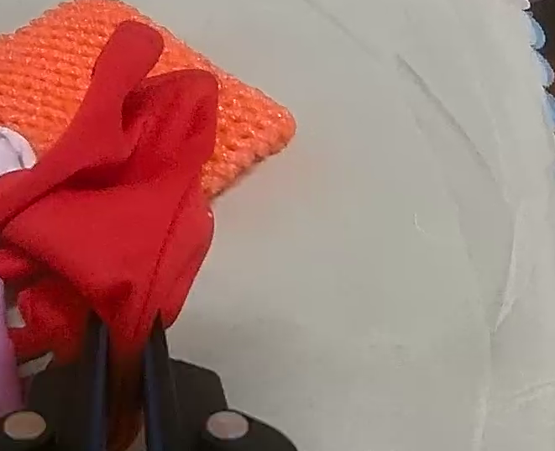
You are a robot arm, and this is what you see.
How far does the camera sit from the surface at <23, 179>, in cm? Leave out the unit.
11.5
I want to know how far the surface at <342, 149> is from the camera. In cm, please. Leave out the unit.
20.0
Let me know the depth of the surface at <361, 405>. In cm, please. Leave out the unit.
13.8
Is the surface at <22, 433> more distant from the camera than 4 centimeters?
yep
